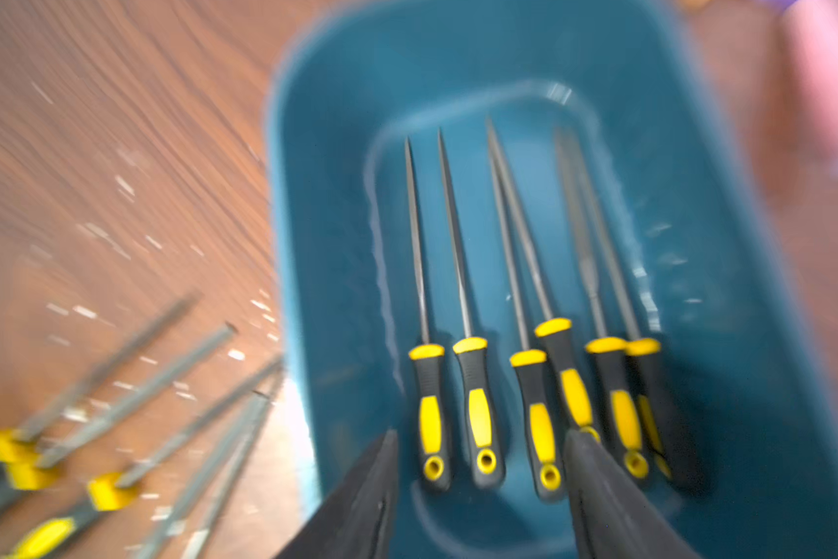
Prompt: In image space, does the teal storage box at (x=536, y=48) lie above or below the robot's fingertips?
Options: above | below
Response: above

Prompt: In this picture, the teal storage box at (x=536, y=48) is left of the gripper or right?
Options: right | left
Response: right

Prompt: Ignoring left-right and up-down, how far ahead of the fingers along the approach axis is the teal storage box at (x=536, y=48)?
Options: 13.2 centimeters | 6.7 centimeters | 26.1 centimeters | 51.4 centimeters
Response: 13.2 centimeters

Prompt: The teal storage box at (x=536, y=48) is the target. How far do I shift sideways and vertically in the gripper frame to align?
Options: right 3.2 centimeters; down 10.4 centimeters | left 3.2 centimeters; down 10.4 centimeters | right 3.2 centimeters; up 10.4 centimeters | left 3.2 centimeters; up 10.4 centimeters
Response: right 3.2 centimeters; up 10.4 centimeters

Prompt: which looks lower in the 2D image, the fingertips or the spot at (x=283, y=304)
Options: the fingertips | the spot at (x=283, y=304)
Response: the fingertips

